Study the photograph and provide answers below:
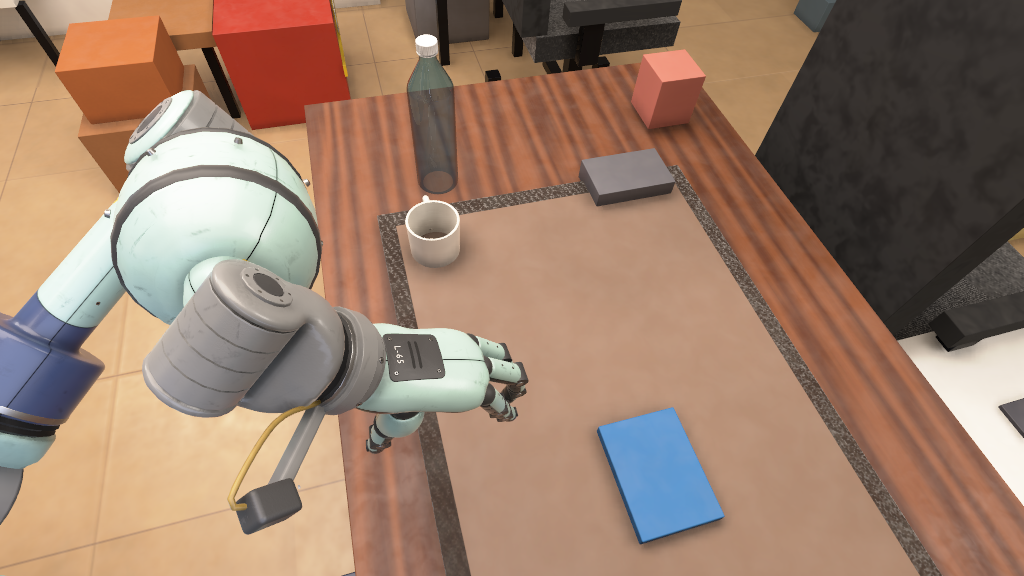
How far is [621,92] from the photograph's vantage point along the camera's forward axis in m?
1.31

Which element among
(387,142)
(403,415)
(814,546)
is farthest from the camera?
(387,142)

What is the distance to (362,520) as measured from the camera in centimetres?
73.7

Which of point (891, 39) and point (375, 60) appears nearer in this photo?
point (891, 39)

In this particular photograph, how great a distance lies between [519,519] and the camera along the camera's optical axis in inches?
28.89

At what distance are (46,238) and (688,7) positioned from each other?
3.15 metres

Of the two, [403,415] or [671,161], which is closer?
[403,415]

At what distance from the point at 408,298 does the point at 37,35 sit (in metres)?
2.54

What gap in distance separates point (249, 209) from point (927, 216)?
1.09 meters

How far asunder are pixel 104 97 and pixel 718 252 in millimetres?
1967

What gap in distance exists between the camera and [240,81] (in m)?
2.13

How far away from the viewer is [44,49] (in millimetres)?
2382

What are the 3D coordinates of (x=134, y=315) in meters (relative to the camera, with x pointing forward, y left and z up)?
(1.777, 1.210, -0.088)

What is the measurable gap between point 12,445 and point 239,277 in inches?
13.56

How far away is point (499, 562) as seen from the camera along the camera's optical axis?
0.70 m

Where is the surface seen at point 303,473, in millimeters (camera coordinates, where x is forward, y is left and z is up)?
(1518, 571, -508)

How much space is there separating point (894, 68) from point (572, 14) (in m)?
0.99

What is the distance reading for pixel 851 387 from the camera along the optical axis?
0.89 metres

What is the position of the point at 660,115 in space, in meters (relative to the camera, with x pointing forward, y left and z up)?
(1.200, -0.321, 0.373)

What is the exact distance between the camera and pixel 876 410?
2.838 feet

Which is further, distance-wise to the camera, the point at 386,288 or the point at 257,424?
the point at 257,424

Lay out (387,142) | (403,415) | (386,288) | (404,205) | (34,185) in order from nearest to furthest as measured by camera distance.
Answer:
(403,415)
(386,288)
(404,205)
(387,142)
(34,185)

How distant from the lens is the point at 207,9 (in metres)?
2.10
